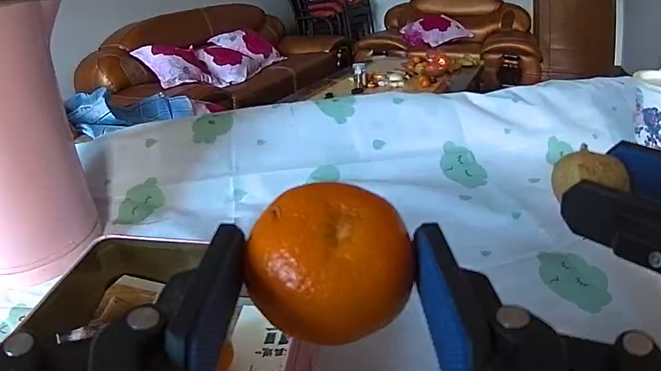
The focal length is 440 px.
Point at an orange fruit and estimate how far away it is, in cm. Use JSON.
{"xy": [330, 265], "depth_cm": 10.0}
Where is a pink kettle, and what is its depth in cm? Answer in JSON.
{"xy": [17, 201], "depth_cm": 26.7}
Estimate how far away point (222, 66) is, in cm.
267.5
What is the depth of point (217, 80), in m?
2.57
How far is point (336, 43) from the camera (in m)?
3.66
